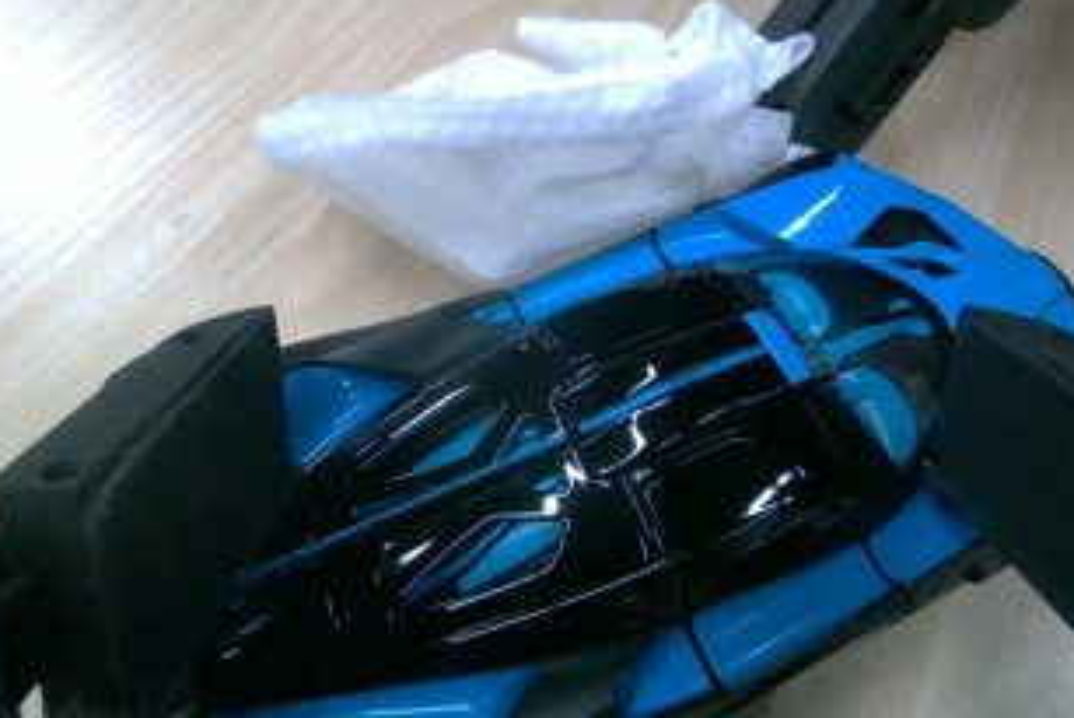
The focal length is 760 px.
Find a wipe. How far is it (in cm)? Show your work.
Pixel: (519, 159)
Edge pixels: (354, 210), (810, 43)
Apparent size = √((810 - 354)² + (210 - 43)²) = 486 px
Real size ≈ 8.4 cm
Distance from the camera = focal length × real size / apparent size = 760 × 8.4 / 486 = 13.1 cm
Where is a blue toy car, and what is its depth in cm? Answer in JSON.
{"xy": [613, 450], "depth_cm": 8.9}
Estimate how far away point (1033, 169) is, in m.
0.159
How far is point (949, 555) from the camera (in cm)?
9.2
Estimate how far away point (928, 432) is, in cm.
9.5
